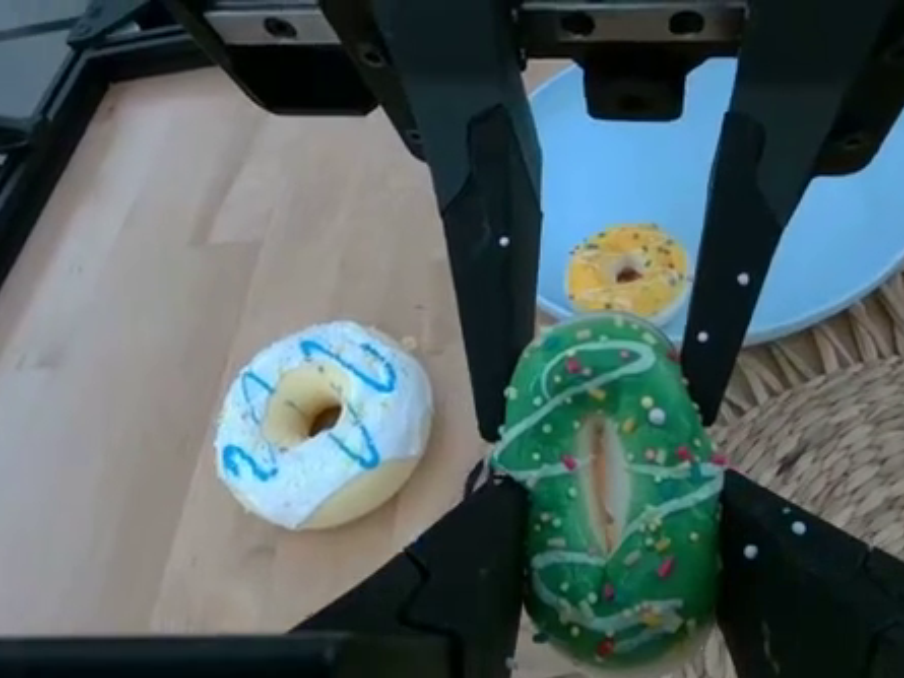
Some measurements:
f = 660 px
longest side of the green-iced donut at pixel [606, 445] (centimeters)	5
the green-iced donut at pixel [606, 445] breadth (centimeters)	3
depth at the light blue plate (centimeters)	29
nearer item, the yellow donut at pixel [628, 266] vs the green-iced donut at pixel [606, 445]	green-iced donut
